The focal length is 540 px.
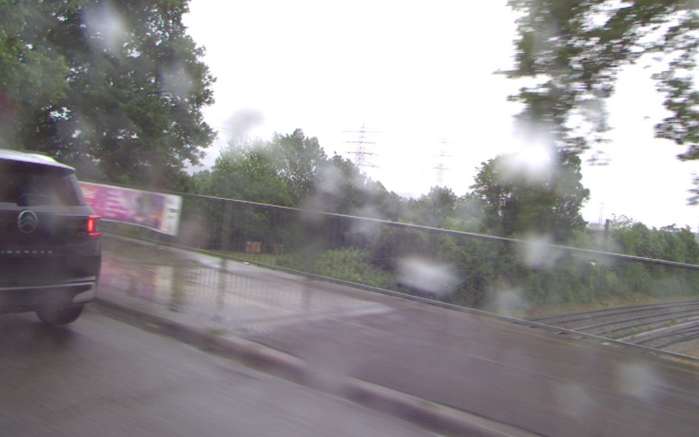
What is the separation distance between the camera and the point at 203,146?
37.7 metres

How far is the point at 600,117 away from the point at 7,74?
21873 millimetres

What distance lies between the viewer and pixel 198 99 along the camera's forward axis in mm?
37276

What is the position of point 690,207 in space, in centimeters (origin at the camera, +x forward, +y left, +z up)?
(1161, -757, 22)

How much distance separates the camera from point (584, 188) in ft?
232

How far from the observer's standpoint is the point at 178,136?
126 ft

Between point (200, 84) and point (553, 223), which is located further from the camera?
point (553, 223)

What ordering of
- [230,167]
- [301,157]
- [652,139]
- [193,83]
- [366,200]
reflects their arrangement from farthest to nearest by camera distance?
1. [366,200]
2. [301,157]
3. [230,167]
4. [193,83]
5. [652,139]

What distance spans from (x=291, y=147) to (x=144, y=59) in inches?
1341

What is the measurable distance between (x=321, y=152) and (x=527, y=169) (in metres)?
59.7

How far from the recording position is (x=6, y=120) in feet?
89.8

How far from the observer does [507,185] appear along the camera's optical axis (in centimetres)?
1074

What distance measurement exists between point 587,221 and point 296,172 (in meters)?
37.3

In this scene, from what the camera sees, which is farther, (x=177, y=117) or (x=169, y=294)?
(x=177, y=117)

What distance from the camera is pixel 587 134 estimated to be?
34.5 ft

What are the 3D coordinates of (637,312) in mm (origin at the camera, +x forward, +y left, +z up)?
(6394, -3507, -1095)

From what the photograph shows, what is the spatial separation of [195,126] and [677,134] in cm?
3189

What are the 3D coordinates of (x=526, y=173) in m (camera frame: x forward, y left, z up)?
(10.45, -3.50, 0.86)

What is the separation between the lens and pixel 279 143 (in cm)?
6667

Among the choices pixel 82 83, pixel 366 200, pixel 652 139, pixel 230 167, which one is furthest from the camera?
pixel 366 200

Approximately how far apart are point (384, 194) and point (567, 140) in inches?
2610

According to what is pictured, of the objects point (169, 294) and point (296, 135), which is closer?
point (169, 294)

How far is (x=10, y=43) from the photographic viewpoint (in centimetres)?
2600
